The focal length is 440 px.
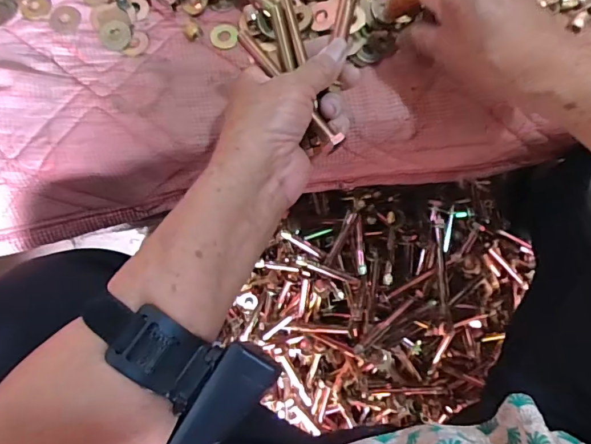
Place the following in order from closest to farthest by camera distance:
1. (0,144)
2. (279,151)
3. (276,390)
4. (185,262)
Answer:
1. (185,262)
2. (279,151)
3. (0,144)
4. (276,390)

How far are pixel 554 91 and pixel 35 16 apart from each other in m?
0.405

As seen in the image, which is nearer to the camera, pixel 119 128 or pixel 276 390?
pixel 119 128

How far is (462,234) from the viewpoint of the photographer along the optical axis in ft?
1.879

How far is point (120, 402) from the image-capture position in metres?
0.224

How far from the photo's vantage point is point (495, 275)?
2.084 feet

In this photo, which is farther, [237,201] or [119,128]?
[119,128]

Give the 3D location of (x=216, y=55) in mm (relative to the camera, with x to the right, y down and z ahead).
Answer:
(-66, -140, 370)

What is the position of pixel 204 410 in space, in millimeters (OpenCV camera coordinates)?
(-50, 104, 241)

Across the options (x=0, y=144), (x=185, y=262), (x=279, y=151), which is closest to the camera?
(x=185, y=262)

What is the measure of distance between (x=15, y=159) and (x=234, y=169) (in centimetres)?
19.8

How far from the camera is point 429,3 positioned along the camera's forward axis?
30.1 centimetres

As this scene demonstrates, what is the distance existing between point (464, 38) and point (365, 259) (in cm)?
29.7

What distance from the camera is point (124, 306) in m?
0.234

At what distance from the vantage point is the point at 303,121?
0.915 feet

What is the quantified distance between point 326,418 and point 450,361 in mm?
212

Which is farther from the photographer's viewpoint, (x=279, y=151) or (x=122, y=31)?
(x=122, y=31)

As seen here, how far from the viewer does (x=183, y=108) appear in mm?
348

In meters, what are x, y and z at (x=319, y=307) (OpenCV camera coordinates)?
(0.032, 0.116, 0.596)

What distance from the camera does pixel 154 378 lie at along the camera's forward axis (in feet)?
0.758

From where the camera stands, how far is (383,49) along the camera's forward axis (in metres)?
0.372

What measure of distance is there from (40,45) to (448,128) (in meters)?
0.348

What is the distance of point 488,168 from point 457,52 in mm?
181
